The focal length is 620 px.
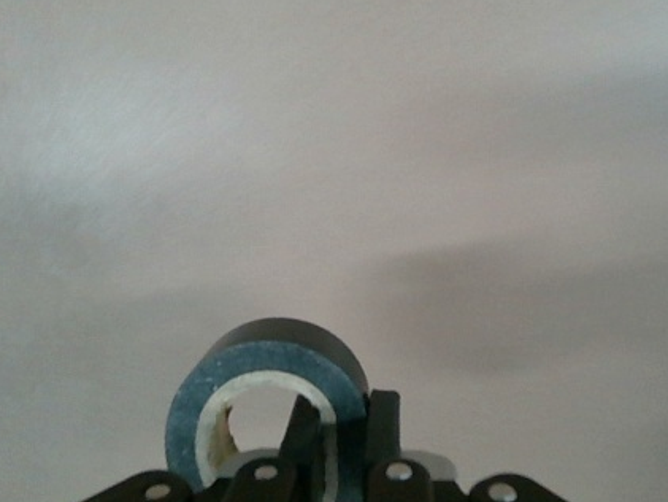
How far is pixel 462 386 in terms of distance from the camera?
25.8cm

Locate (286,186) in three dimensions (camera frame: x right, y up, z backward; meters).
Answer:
(-0.019, 0.026, -0.250)

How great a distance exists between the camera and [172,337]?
268mm

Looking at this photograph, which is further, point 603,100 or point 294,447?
point 603,100

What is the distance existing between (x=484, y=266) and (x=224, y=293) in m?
0.11

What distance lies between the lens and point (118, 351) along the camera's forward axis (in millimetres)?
272

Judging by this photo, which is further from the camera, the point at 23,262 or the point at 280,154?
the point at 23,262

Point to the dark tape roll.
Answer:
(261, 380)

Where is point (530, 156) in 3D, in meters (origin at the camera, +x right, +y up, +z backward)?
(0.078, 0.037, -0.236)

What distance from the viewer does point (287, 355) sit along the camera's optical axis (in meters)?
0.14

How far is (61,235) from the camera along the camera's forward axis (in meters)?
0.26

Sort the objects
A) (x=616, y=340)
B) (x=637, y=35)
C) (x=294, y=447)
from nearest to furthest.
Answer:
(x=294, y=447) < (x=637, y=35) < (x=616, y=340)

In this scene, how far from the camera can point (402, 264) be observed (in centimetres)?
25.0

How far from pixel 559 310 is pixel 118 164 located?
18.9cm

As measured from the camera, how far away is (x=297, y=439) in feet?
0.45

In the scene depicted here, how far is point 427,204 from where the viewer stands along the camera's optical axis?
244 mm

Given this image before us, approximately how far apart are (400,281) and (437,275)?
15 millimetres

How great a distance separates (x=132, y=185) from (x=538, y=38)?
172 mm
